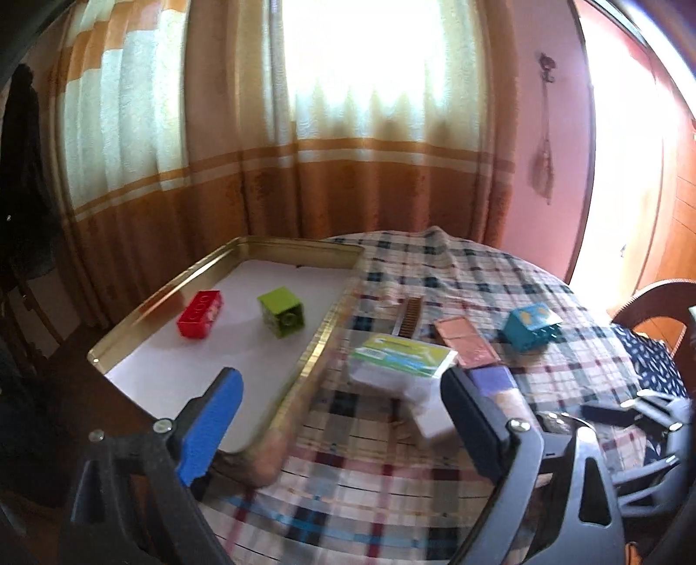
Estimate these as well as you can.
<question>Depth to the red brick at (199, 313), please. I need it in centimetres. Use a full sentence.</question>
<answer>Seen from the camera, the red brick at (199, 313) lies at a depth of 25.3 cm.</answer>
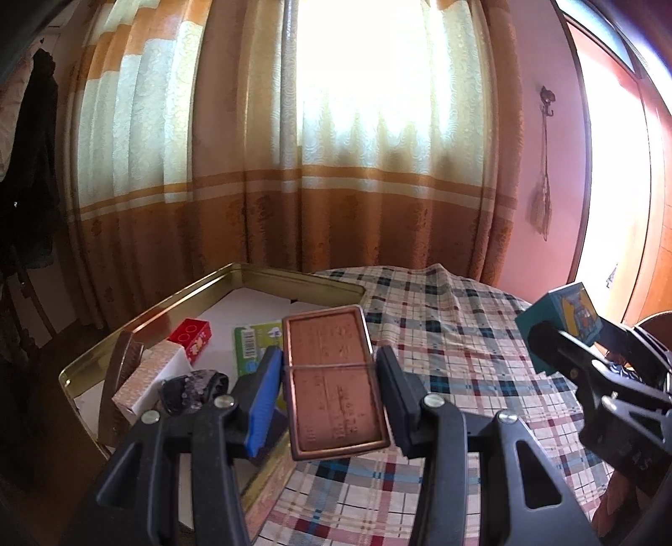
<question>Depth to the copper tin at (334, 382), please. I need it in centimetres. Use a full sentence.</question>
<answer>Seen from the camera, the copper tin at (334, 382) lies at a depth of 10.6 cm.</answer>
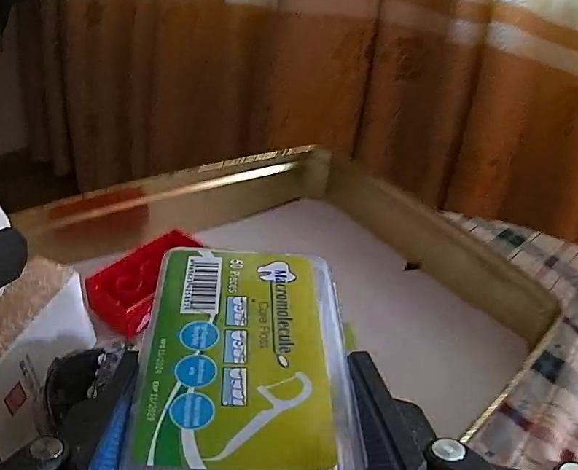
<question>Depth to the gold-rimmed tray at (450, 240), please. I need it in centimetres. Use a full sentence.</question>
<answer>Seen from the camera, the gold-rimmed tray at (450, 240) lies at a depth of 25.2 cm.</answer>
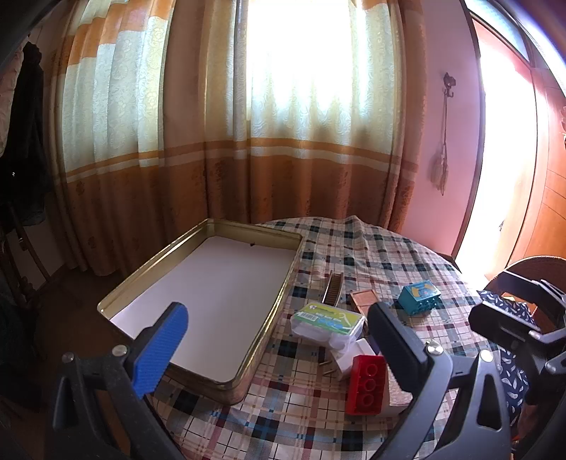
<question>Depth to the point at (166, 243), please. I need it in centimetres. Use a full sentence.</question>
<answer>Seen from the camera, the point at (166, 243) lies at a depth of 91.7 cm.</answer>
